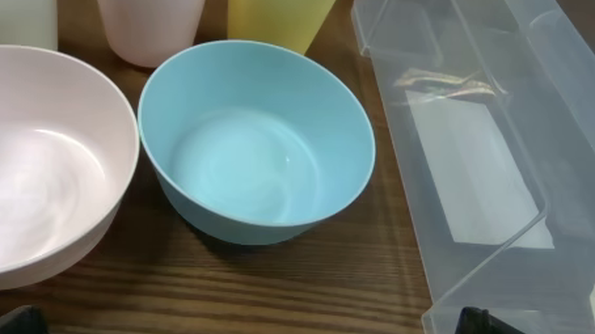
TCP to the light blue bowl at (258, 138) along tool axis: 0.178 meters
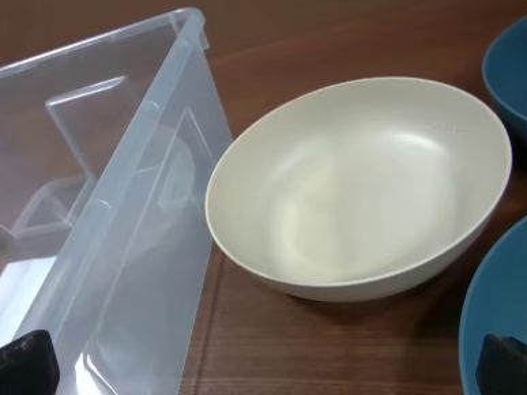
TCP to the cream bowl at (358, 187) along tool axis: 0.241 meters
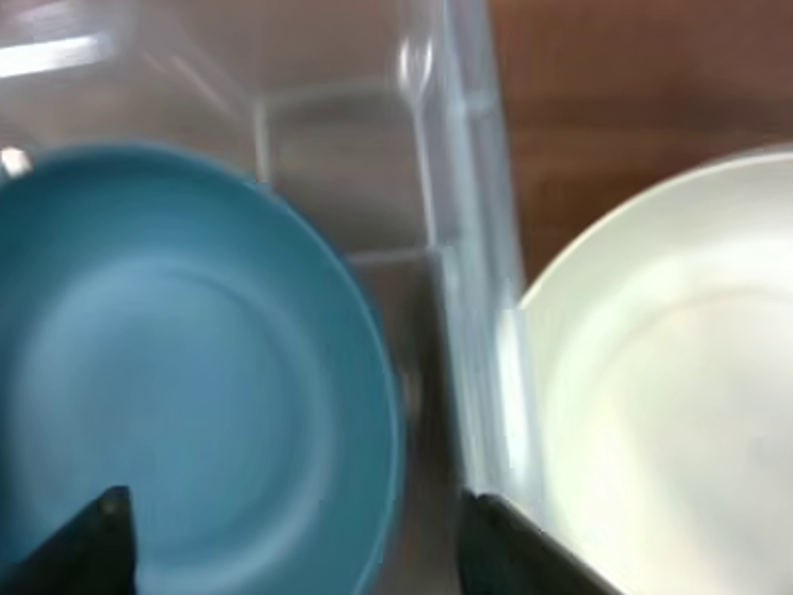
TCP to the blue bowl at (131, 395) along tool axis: 0.148 meters
